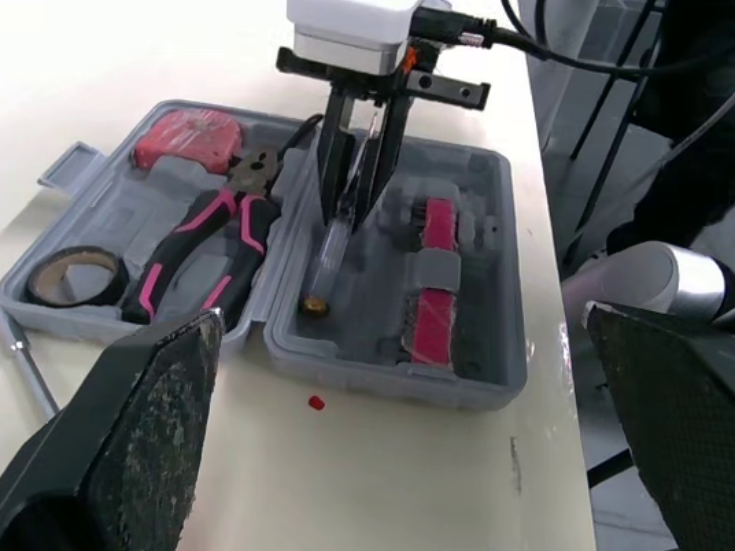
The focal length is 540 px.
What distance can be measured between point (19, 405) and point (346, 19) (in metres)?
0.212

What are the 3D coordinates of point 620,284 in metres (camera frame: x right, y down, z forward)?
(0.204, 0.007, 0.435)

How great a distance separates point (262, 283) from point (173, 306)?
4.4 centimetres

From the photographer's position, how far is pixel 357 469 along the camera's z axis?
0.755 feet

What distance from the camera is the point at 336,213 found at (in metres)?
0.281

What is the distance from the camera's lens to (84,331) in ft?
0.788

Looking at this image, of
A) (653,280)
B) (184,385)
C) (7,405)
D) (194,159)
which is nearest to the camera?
(184,385)

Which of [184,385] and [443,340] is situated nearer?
[184,385]

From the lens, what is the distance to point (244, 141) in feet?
1.138

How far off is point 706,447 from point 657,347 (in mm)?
16

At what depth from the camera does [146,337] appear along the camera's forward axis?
0.250 ft

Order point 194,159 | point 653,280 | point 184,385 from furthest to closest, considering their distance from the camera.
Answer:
point 653,280 → point 194,159 → point 184,385

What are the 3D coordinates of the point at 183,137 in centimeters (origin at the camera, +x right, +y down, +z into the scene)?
(-11.3, -8.5, 32.7)

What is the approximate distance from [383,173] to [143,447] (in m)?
0.220

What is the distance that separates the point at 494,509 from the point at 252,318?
0.132 meters

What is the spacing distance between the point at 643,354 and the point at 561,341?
0.681 ft

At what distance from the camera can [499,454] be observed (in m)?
0.240

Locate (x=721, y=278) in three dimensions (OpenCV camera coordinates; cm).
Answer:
(25.9, 0.3, 39.4)

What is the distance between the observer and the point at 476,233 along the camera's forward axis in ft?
1.009

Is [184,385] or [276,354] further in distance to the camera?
[276,354]

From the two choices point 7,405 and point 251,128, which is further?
point 251,128

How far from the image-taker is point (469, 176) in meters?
0.354

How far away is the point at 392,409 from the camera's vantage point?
250mm
